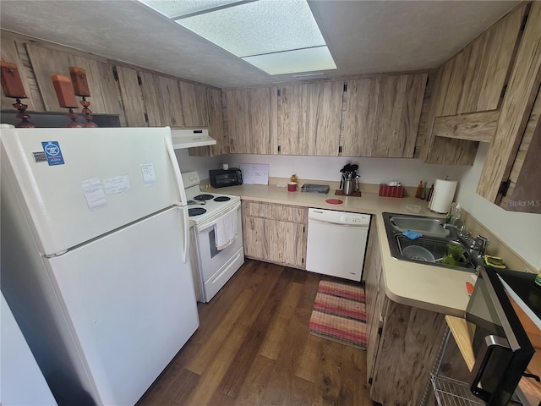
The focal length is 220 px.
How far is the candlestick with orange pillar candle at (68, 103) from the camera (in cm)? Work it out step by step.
Opposite edges: (59, 74), (74, 127)
Actual size ≈ 27.2 cm
Apparent size = √((74 − 59)² + (127 − 74)²) = 55 px
Depth = focal length × actual size ÷ apparent size = 220 × 27.2 ÷ 55 = 108.8 cm
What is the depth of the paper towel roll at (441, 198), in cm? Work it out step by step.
Opposite edges: (447, 179), (438, 213)
Actual size ≈ 30.6 cm
Apparent size = √((447 − 438)² + (213 − 179)²) = 35 px
Depth = focal length × actual size ÷ apparent size = 220 × 30.6 ÷ 35 = 192.3 cm
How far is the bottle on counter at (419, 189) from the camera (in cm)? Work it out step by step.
Opposite edges: (421, 180), (417, 198)
Actual size ≈ 19.5 cm
Apparent size = √((421 − 417)² + (198 − 180)²) = 18 px
Depth = focal length × actual size ÷ apparent size = 220 × 19.5 ÷ 18 = 238.3 cm
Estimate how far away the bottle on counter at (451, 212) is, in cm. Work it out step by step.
Opposite edges: (455, 202), (446, 223)
Actual size ≈ 18.9 cm
Apparent size = √((455 − 446)² + (223 − 202)²) = 23 px
Depth = focal length × actual size ÷ apparent size = 220 × 18.9 ÷ 23 = 180.8 cm
